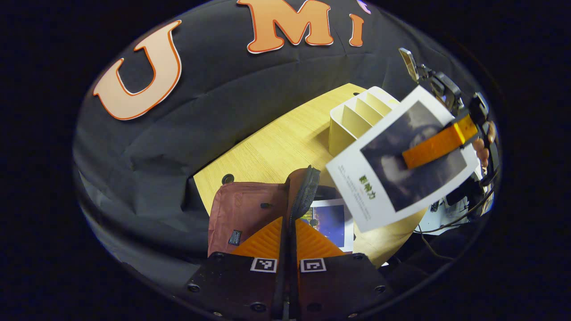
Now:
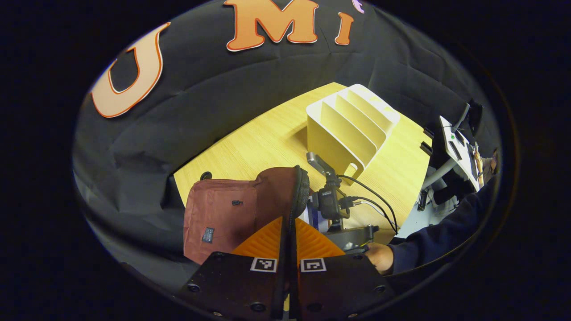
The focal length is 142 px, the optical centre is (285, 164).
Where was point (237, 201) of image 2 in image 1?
[266, 204]
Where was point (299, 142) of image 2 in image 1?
[320, 145]
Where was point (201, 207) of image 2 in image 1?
[228, 210]
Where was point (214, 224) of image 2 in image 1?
[242, 227]
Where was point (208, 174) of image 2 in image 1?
[230, 176]
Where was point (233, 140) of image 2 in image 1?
[254, 142]
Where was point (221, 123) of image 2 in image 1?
[242, 126]
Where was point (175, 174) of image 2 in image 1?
[194, 176]
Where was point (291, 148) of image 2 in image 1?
[313, 151]
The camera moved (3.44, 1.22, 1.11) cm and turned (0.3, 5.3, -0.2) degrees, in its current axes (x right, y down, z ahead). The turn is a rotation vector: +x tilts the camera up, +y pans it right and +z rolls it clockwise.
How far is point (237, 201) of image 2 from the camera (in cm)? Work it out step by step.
Same point in image 1: (266, 204)
Lens distortion: too large to triangulate
Estimated depth ≈ 36.5 cm
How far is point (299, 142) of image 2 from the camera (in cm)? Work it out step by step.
Same point in image 1: (320, 145)
Lens distortion: small
With the camera's turn undone = (320, 145) rotated by (-0.3, -5.3, 0.2) degrees = (306, 146)
Parallax in x = 306 - 299 = 7 px, too small to triangulate
Estimated depth ≈ 55.0 cm
